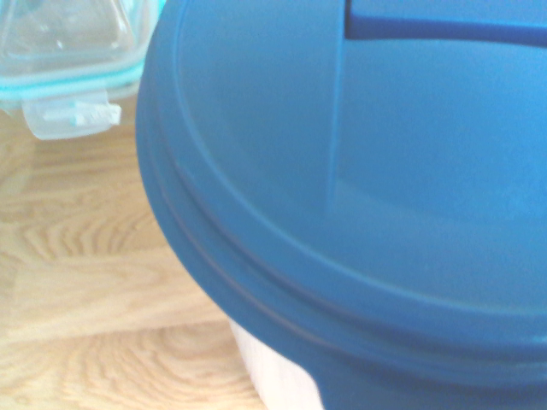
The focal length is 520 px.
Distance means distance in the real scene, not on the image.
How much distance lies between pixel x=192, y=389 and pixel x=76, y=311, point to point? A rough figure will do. 84 mm
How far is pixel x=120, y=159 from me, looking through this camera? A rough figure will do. 353 mm
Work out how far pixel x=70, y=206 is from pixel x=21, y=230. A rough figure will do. 32 mm
